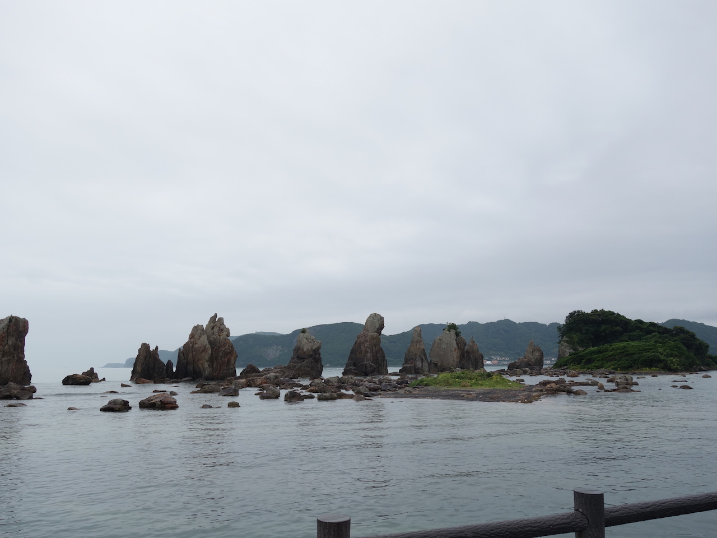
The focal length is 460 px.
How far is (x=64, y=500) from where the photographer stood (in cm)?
1402

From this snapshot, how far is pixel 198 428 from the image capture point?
2867 cm

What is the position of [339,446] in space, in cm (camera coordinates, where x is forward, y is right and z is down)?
(2256, -91, 864)

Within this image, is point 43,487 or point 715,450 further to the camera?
point 715,450

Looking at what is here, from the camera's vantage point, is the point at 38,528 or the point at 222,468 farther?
the point at 222,468

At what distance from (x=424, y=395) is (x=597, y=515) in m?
47.8

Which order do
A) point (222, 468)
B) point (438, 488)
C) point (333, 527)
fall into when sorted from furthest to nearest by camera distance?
point (222, 468), point (438, 488), point (333, 527)

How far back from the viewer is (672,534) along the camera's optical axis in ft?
37.4

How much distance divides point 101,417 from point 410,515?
1234 inches

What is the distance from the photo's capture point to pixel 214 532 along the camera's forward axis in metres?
11.5

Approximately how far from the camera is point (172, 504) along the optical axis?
13.7 meters

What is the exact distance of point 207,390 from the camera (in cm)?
6188

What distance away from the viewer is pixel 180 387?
76875mm

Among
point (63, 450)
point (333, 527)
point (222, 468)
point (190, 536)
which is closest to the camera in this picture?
point (333, 527)

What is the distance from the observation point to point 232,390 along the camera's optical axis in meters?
57.9

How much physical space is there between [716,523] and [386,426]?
1866cm

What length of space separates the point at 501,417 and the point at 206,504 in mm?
23496

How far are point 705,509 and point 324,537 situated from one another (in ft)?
15.3

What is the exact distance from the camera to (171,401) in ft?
136

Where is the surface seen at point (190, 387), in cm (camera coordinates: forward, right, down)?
(7738, -2805, 1981)

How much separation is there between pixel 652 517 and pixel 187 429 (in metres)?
27.7

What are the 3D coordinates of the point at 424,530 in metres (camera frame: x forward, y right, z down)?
(4.64, 0.67, 2.62)

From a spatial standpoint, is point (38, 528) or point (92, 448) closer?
point (38, 528)
